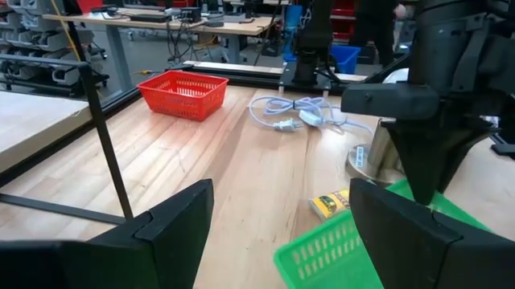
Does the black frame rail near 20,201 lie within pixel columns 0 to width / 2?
Yes
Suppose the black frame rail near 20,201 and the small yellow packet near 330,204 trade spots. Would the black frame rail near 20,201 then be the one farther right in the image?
Yes
